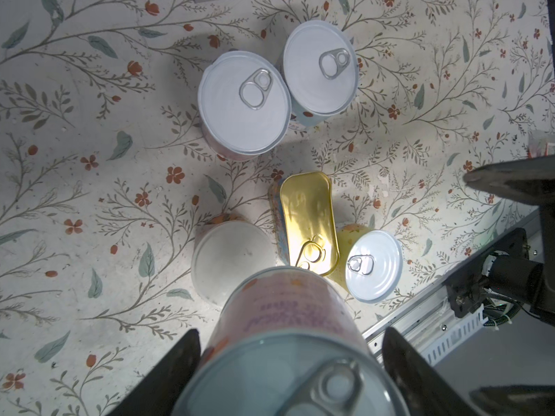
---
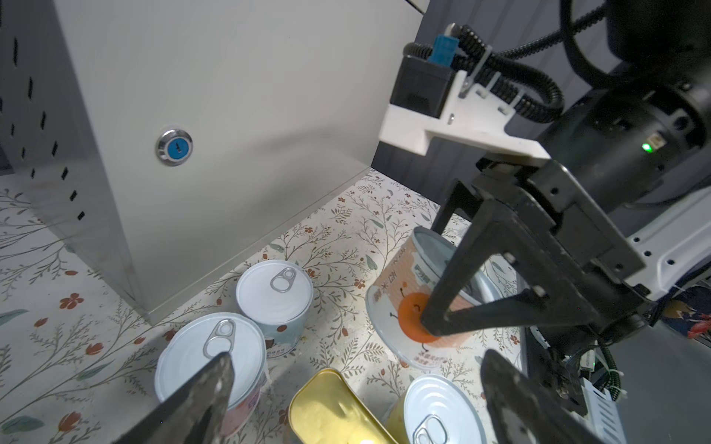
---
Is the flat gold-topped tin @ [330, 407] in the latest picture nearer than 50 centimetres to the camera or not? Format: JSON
{"estimate": true}
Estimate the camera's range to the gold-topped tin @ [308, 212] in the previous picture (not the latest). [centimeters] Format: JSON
{"estimate_cm": 22.8}
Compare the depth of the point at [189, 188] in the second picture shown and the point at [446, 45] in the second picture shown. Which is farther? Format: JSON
{"estimate": "point at [189, 188] in the second picture shown"}
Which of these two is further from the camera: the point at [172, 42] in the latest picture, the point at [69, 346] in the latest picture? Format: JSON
{"estimate": "point at [69, 346] in the latest picture"}
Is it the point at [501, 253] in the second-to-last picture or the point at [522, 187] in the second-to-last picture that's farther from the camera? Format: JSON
{"estimate": "point at [501, 253] in the second-to-last picture"}
